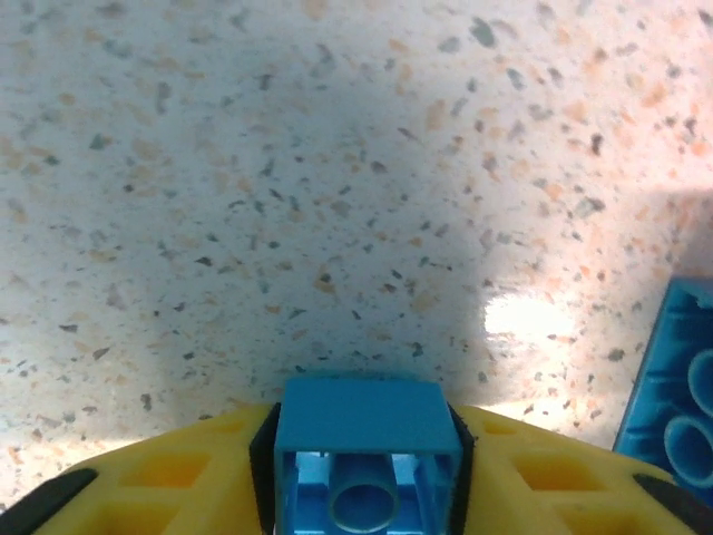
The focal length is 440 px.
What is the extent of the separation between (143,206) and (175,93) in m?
0.021

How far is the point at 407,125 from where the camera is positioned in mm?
76

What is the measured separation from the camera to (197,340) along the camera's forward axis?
0.088m

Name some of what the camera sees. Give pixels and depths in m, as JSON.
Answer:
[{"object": "tabletop", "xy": [334, 201], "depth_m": 0.080}]

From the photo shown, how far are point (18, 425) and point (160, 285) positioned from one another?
0.154 feet

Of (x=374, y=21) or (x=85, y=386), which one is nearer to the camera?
(x=374, y=21)

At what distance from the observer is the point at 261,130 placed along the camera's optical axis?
0.244 ft

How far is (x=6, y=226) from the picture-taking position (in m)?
0.077

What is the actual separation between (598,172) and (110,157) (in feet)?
0.290

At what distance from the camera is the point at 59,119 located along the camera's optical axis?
0.071 metres

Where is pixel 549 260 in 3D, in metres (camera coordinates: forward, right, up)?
(0.087, 0.039, 0.001)

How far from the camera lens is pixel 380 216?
81 mm

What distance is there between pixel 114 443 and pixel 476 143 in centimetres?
9.9

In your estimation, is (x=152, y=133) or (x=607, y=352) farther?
(x=607, y=352)

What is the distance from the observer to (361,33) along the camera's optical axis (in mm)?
70

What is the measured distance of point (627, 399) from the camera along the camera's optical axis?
10.2cm

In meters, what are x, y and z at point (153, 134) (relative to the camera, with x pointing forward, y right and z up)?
(0.073, -0.035, 0.023)
